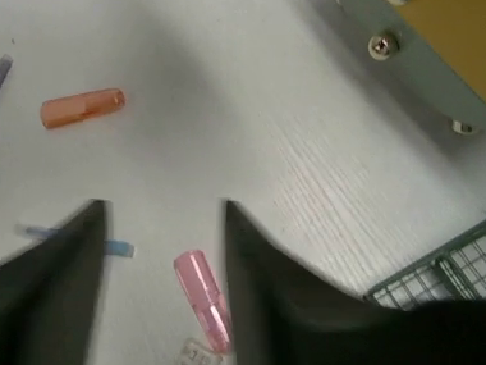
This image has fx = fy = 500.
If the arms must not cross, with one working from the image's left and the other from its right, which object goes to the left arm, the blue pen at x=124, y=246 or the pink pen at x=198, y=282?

the blue pen

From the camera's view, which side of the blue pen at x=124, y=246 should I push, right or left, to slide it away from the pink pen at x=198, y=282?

right

